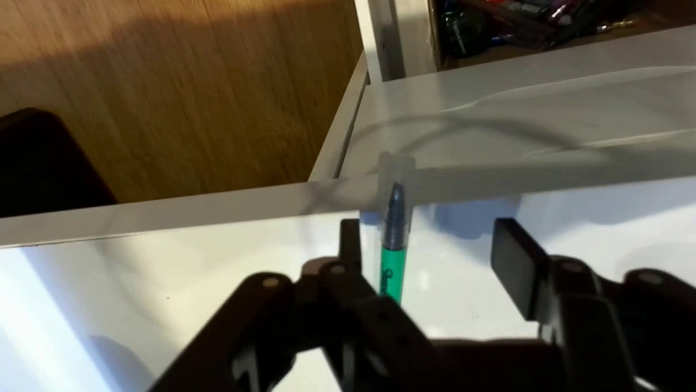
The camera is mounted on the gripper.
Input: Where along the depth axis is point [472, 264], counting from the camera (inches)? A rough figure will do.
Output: ~8 in.
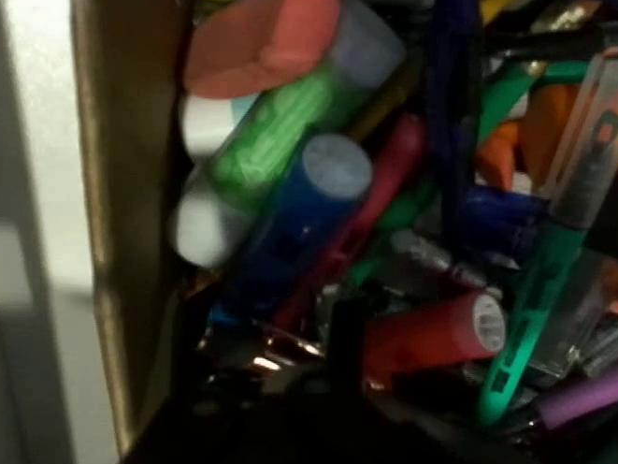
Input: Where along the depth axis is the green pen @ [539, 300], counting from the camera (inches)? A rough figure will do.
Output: ~7 in.
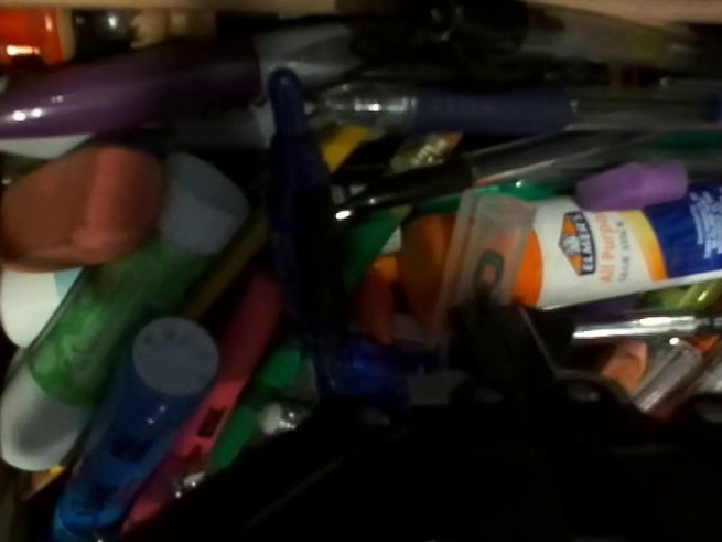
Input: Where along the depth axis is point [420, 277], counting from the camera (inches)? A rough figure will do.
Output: ~7 in.
